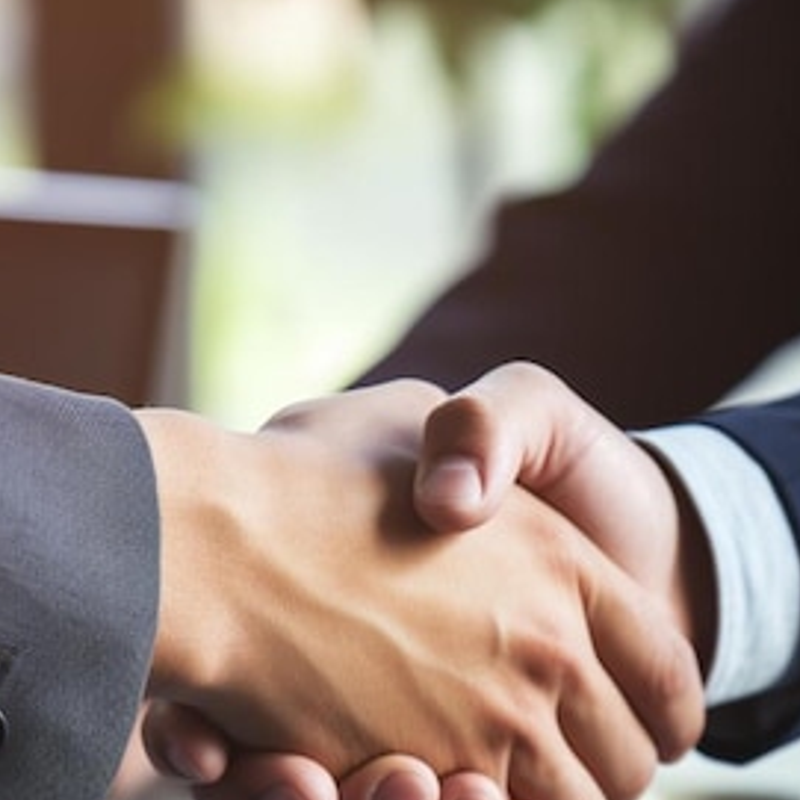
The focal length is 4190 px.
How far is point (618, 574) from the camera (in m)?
1.31
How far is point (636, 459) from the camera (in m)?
1.32
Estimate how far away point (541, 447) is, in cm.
127.7
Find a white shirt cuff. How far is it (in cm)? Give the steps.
Location: (742, 559)
Edges: (707, 426), (771, 686)
Apparent span = √((771 − 707)² + (686 − 426)²) = 268 px
Physical span ≈ 8.6 cm
Distance = focal length × physical span ÷ apparent span = 4190 × 8.6 ÷ 268 = 134.5 cm
